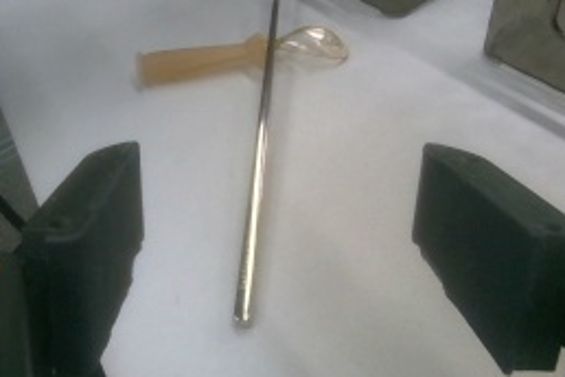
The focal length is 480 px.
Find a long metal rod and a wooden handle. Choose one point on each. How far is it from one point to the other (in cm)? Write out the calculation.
Long metal rod: pixel (248, 259), depth ≈ 20.2 cm
Wooden handle: pixel (174, 64), depth ≈ 29.3 cm
Offset in the image plane ≈ 10.7 cm
Depth offset = 29.3 - 20.2 = 9.1 cm
Total distance = √(offset in the image plane² + depth offset²) = √(10.7² + 9.1²) = 14.0 cm
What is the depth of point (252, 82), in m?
0.284
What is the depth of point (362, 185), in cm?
21.9
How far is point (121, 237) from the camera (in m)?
0.085
